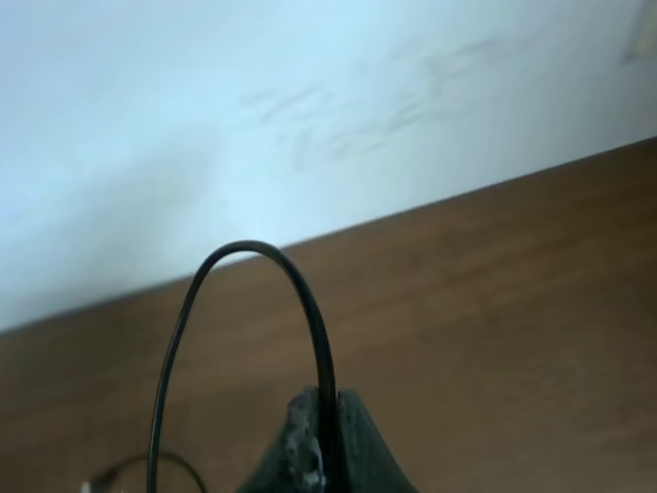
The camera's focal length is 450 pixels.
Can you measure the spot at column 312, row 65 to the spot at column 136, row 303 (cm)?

35.1 cm

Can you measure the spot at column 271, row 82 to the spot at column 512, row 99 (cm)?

23.7 cm

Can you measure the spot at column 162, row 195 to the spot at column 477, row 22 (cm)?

32.0 cm

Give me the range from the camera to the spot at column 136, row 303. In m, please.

0.532 m

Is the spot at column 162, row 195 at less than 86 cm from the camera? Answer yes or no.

Yes

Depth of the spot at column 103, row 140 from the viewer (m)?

0.370 m

